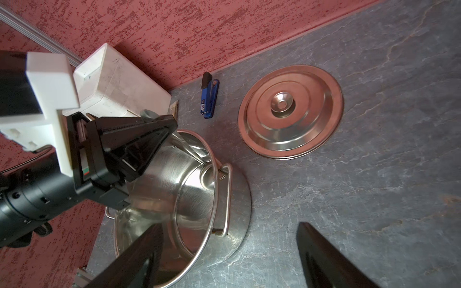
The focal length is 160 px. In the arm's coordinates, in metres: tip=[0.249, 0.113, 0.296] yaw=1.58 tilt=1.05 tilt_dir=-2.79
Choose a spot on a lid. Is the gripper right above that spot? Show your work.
Lid: at (290, 112)
Where the gripper would land: (302, 234)
Error right in the image ≈ 0.025 m, ignoring height (the point only appears left of the landing spot because of the viewpoint)
Error up in the image ≈ 0.249 m
Image right, in the arm's axes = (cos(yaw), sin(yaw)) = (cos(1.58), sin(1.58)) = (-0.009, 1.000)
Image up, in the arm's axes = (-sin(yaw), cos(yaw)) = (-1.000, -0.009)
Move = error right × image right + error up × image up = 0.025 × (-0.009, 1.000) + 0.249 × (-1.000, -0.009) = (-0.249, 0.023) m
Goal = tip + move = (0.249, 0.113) + (-0.249, 0.023) = (0.000, 0.136) m
Distance to move = √((-0.249)² + 0.023²) = 0.250 m
Lined up (within 0.02 m)? 0.250 ≥ 0.02, so no
